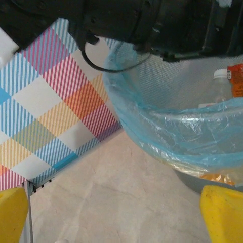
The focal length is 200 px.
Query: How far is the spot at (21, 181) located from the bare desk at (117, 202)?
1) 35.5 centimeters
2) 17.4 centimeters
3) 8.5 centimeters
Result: 1) 35.5 centimeters
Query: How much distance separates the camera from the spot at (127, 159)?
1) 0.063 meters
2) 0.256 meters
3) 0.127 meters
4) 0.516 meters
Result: 4) 0.516 meters
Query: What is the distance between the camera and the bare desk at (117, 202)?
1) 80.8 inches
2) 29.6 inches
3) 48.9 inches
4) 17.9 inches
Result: 4) 17.9 inches
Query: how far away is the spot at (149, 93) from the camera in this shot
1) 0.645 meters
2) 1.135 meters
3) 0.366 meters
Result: 3) 0.366 meters
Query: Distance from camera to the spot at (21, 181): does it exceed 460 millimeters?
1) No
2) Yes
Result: 2) Yes
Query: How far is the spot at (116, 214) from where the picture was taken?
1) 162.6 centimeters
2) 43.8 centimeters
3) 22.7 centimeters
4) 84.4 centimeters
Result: 2) 43.8 centimeters
